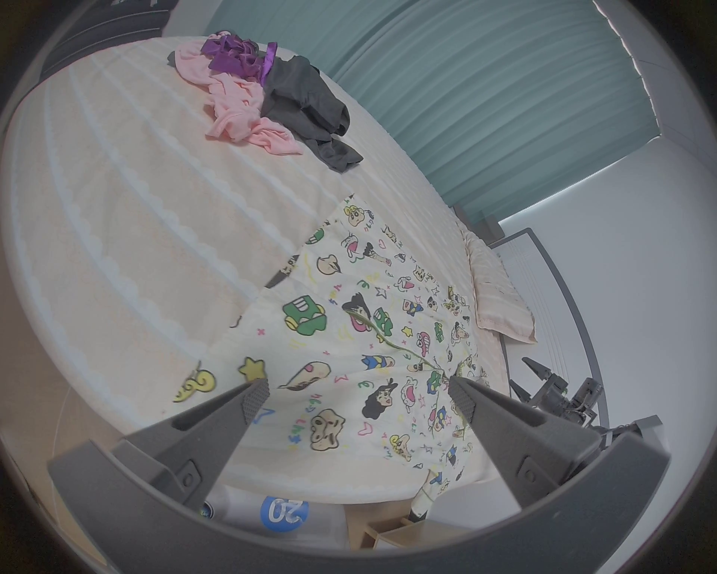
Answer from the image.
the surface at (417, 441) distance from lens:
24.8 cm
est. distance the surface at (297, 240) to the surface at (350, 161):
27.8 cm
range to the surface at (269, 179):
24.8 cm
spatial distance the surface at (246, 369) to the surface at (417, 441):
27.8 cm
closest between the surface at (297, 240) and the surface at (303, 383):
The surface at (303, 383)
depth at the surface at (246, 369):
14.3 cm
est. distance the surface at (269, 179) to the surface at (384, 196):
32.3 cm
